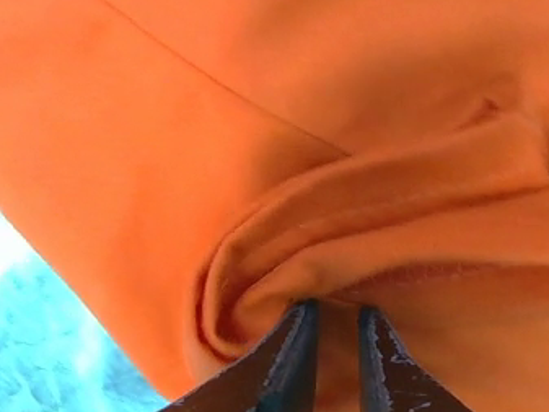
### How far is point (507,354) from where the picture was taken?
14.5 centimeters

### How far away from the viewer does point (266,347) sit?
11.2 centimeters

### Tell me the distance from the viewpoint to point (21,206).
14.9 centimeters

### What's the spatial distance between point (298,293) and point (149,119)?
4.9 centimeters

